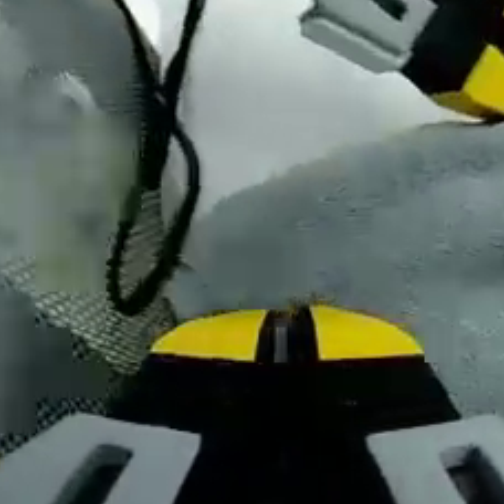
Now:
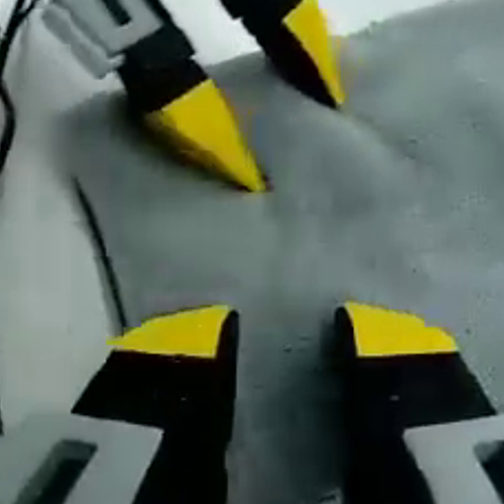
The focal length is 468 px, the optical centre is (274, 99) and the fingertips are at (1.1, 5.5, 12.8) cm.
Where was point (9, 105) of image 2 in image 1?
[190, 152]
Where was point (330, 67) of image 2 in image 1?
out of view
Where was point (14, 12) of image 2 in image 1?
[175, 43]
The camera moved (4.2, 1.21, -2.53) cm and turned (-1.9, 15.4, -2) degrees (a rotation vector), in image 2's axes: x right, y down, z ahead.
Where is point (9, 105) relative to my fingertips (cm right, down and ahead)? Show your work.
Match in image 1: (190, 152)
Lens distortion: too large to triangulate
Depth by eye ≈ 20.5 cm
Right of the camera ≈ -13.1 cm
Down from the camera ≈ 0.3 cm
Offset = (right, down, depth) - fingertips = (-13.1, 0.3, 20.5) - (1.1, 5.5, 12.8) = (-14.2, -5.2, 7.7) cm
Between the fingers? no
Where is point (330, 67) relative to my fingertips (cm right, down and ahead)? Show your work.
Match in image 1: out of view, so can't triangulate
Depth by eye ≈ 19.7 cm
Right of the camera = (x - centre x) × depth / focal length = (330 - 274) × 19.7 / 468 = 2.4 cm
Down from the camera = (y - centre y) × depth / focal length = (67 - 99) × 19.7 / 468 = -1.3 cm
Offset = (right, down, depth) - fingertips = (2.4, -1.3, 19.7) - (1.1, 5.5, 12.8) = (1.3, -6.8, 6.9) cm
Between the fingers? no
